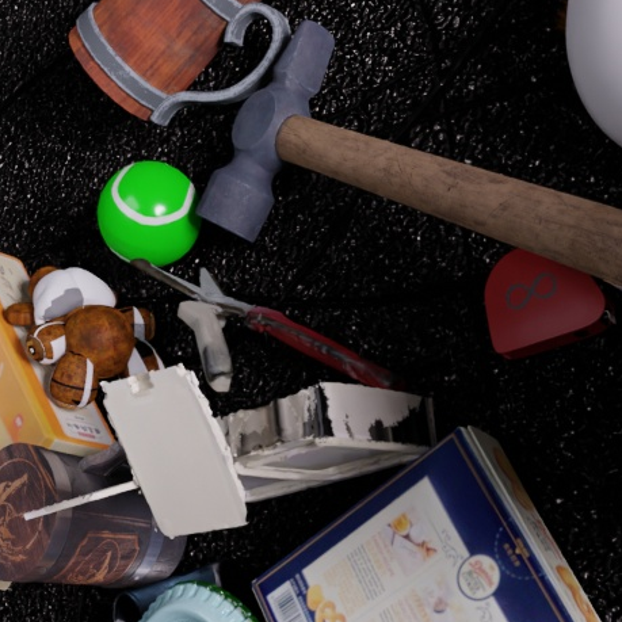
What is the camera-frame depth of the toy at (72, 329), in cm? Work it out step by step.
Edges: (46, 267), (111, 380)
Real span parallel to the image plane ~ 8.4 cm
Span in the image = sqrt((111 - 46)**2 + (380 - 267)**2) = 130 px
Focal length ~ 1240 px
Depth = focal length * real span / span in the image = 1240 * 8.4 / 130 = 80.1 cm
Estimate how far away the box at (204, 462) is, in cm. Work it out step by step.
Edges: (26, 518), (432, 413)
Real span parallel to the image plane ~ 21.0 cm
Span in the image = sqrt((432 - 26)**2 + (518 - 413)**2) = 419 px
Depth = focal length * real span / span in the image = 1240 * 21.0 / 419 = 62.1 cm
